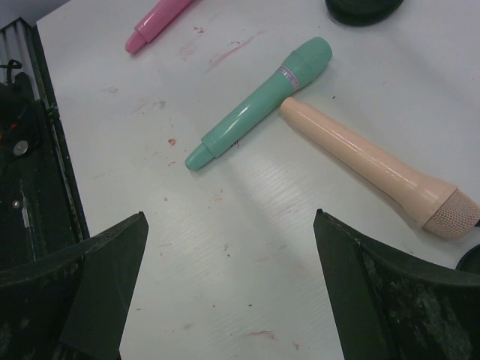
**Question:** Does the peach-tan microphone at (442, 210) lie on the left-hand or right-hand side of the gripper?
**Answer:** Pretty sure it's right.

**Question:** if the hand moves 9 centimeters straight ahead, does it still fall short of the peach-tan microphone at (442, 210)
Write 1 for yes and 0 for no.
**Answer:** 0

